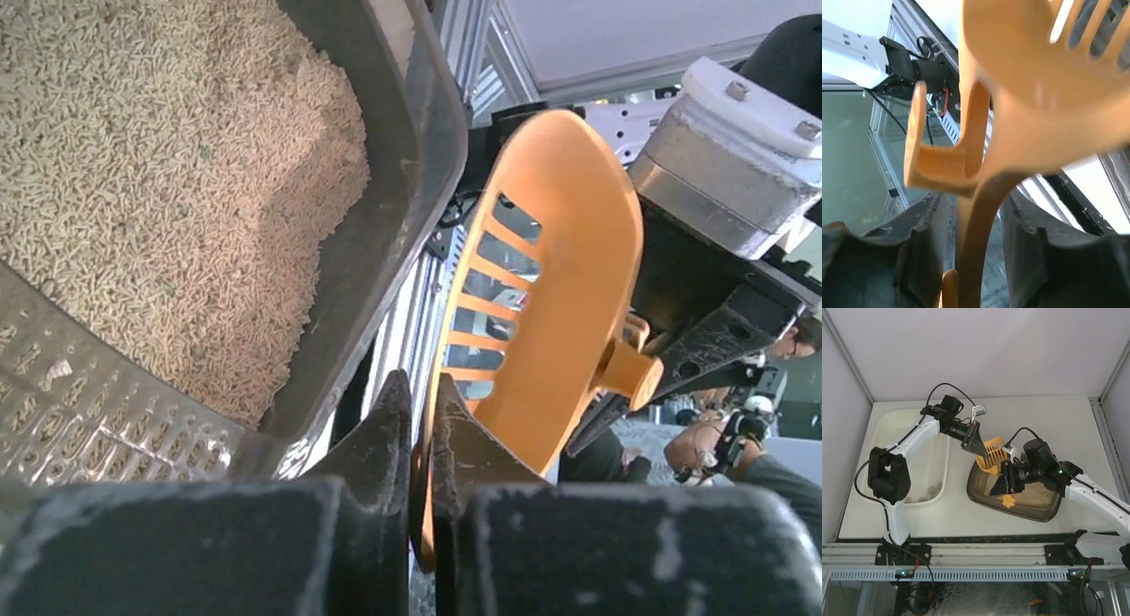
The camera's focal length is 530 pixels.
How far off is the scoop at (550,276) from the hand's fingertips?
approximately 6.7 centimeters
